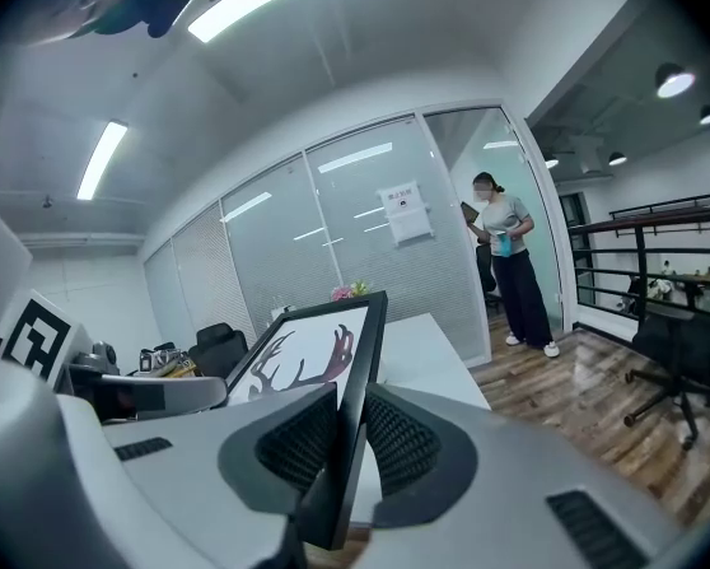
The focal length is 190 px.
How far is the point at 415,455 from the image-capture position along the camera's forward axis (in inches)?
2.42

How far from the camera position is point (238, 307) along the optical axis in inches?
77.75

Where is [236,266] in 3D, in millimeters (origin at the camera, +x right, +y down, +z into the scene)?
(-1317, -209, 1923)

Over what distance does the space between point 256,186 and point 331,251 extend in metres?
1.12

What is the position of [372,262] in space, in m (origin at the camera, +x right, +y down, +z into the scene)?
(0.149, -0.188, 1.651)

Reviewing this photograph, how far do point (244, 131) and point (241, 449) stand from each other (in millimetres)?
2843

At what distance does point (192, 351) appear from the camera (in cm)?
129.8

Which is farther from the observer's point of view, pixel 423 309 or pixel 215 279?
pixel 215 279

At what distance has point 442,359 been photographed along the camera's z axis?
0.57 metres

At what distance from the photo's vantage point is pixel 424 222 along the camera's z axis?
153.3 cm

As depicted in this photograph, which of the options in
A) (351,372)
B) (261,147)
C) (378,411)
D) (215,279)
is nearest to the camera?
(378,411)

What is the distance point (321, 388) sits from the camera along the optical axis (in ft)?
0.32

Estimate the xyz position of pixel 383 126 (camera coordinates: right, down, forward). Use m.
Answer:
(0.270, -1.470, 1.507)

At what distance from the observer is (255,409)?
70 millimetres

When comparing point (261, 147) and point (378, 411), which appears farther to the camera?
point (261, 147)

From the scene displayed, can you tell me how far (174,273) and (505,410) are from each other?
13.085 feet

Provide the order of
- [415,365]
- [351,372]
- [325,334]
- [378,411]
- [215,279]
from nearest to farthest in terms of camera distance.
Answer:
[378,411]
[351,372]
[325,334]
[415,365]
[215,279]

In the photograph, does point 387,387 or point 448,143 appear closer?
point 387,387

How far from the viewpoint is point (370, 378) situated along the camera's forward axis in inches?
4.63

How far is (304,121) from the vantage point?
1.64 meters

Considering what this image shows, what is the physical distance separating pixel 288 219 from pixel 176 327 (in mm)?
2554

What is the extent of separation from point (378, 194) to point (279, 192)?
38.38 inches

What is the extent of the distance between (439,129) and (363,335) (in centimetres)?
252.5
